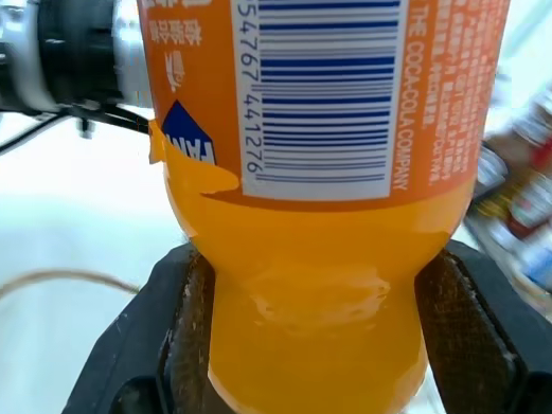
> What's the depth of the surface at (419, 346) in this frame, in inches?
It's 4 in away.
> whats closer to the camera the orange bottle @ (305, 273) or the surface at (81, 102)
The orange bottle @ (305, 273) is closer.
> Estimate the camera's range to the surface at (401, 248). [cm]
About 7 cm.
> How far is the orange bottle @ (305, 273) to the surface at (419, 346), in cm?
Approximately 4 cm.
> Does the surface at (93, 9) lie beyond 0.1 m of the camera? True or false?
True.
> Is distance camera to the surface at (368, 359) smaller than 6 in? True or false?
True.
